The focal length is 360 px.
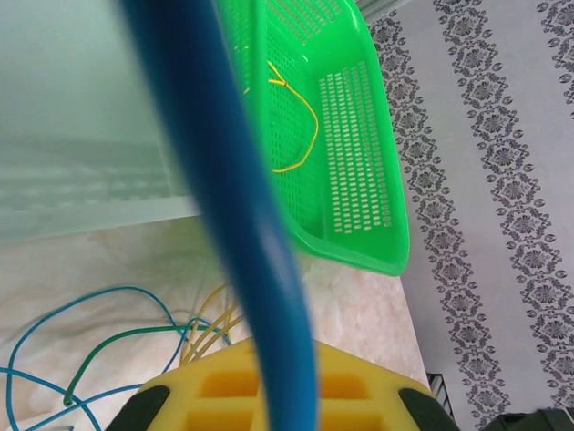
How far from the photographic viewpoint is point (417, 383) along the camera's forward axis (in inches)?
2.62

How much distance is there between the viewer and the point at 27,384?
0.180 meters

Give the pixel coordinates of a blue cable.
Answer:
(242, 207)

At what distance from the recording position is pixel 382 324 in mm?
537

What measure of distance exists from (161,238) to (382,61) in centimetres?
61.9

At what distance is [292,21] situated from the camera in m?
0.480

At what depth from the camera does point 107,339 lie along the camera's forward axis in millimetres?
217

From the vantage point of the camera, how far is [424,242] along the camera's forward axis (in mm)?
694

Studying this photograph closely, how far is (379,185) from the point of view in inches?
17.55

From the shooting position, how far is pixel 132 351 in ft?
0.746

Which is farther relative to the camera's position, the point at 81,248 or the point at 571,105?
the point at 571,105

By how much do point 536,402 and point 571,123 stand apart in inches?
18.33

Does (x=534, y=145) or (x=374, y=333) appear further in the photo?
(x=534, y=145)

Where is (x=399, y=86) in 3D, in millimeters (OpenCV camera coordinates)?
(218, -251, 698)

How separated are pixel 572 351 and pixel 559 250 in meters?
0.165

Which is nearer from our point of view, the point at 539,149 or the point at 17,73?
the point at 17,73

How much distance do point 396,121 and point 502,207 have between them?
24.7 centimetres

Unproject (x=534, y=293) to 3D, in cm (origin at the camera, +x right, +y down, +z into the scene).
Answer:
(41.5, 13.2, 60.1)
